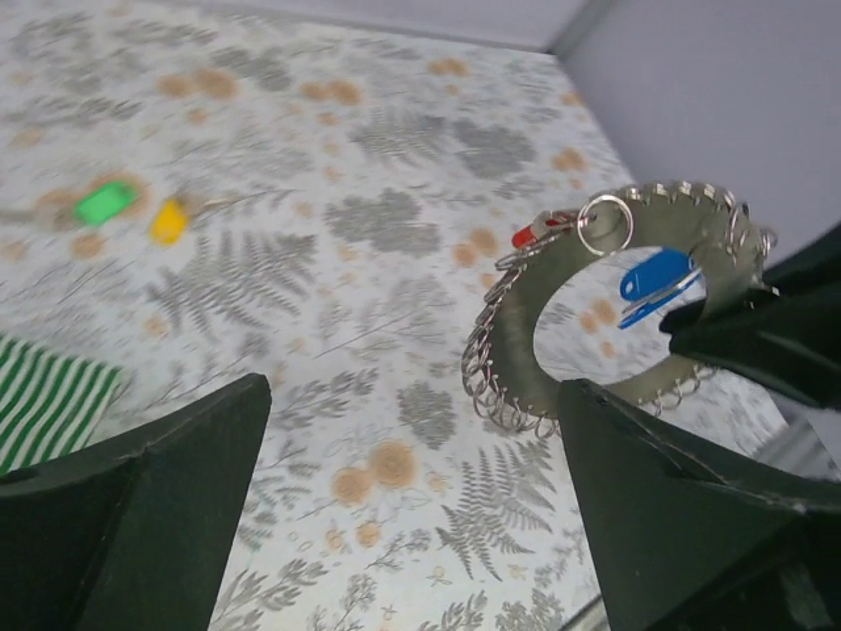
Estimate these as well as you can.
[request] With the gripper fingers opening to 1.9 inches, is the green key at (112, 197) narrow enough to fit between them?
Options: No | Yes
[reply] Yes
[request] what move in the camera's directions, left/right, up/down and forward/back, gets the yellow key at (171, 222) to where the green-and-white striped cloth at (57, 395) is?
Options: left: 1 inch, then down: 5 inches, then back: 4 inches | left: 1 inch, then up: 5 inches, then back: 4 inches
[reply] left: 1 inch, then down: 5 inches, then back: 4 inches
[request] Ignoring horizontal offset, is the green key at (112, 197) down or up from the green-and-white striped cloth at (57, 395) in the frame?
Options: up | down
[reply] up
